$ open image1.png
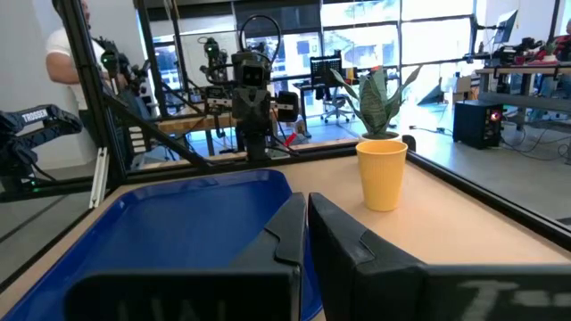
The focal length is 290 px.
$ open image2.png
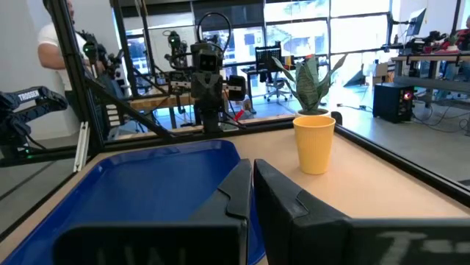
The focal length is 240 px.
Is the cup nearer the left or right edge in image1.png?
right
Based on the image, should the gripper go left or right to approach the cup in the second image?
right
